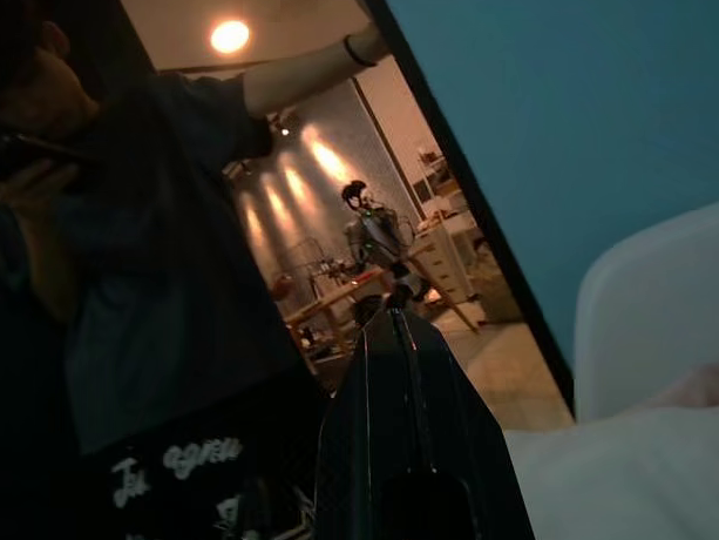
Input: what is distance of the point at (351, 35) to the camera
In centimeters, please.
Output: Around 63.5 centimeters.
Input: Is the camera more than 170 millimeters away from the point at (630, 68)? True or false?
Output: True.
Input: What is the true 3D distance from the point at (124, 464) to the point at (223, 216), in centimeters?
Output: Roughly 45.0 centimeters.
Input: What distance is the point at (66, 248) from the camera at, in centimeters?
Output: Estimated at 82.2 centimeters.
